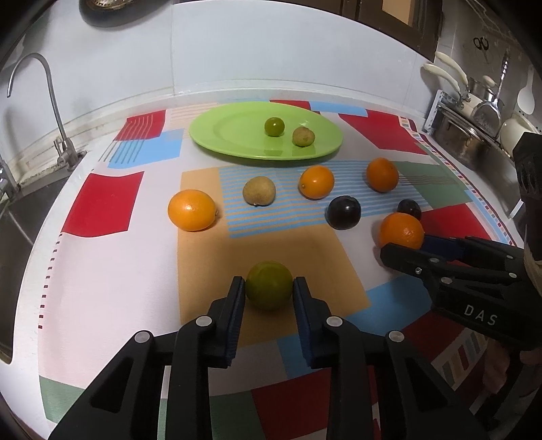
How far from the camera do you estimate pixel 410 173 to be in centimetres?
26.3

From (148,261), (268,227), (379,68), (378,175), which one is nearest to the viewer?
(148,261)

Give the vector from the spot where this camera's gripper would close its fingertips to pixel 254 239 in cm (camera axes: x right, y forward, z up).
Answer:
(-1.0, 2.8, 2.7)

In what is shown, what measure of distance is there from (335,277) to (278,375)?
78 millimetres

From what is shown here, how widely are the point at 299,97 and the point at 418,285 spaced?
40.6 centimetres

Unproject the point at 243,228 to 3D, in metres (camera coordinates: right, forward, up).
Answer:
(-0.020, 0.165, 0.001)

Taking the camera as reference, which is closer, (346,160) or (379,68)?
(346,160)

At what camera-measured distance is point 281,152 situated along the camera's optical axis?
22.8 cm

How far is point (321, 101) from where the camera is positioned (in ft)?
1.263

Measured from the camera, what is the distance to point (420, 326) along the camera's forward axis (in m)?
0.115

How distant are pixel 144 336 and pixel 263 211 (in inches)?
5.39

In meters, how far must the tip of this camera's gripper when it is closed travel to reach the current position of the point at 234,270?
0.026

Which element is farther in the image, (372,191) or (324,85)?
(324,85)

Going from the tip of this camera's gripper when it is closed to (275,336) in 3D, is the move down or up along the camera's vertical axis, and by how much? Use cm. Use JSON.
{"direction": "down", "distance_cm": 2.9}

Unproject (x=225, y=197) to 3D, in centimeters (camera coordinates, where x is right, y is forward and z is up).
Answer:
(-3.9, 18.8, 3.0)

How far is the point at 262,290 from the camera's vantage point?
0.354 ft

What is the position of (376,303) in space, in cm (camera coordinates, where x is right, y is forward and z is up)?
(7.8, 12.9, -5.4)

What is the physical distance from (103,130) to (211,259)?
411 mm

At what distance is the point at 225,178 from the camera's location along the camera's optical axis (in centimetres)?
20.6

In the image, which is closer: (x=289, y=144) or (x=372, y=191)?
(x=372, y=191)

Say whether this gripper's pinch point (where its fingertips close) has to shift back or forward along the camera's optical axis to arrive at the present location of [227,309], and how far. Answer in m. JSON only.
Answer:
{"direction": "back", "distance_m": 0.045}

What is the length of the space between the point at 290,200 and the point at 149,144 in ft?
0.764

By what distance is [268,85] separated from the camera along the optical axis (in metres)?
0.351

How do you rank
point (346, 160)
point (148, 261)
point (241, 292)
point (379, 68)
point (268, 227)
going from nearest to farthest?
1. point (241, 292)
2. point (148, 261)
3. point (268, 227)
4. point (346, 160)
5. point (379, 68)

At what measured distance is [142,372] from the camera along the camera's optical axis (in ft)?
0.147

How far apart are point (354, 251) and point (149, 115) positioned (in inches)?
16.09

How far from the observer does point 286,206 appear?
0.608ft
